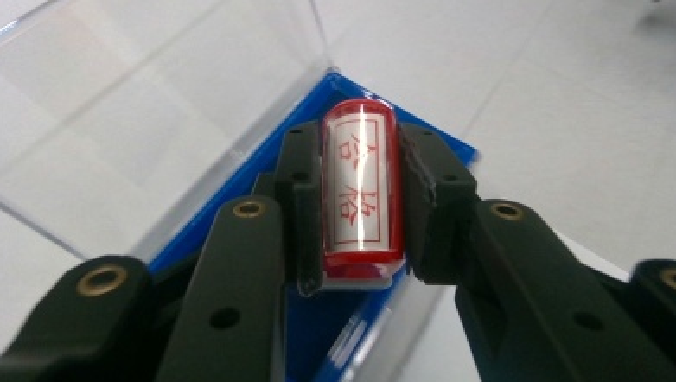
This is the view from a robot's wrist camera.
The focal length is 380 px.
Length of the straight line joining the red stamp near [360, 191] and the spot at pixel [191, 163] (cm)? About 11.0 centimeters.
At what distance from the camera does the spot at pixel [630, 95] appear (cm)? Looks like 22.2 centimeters.
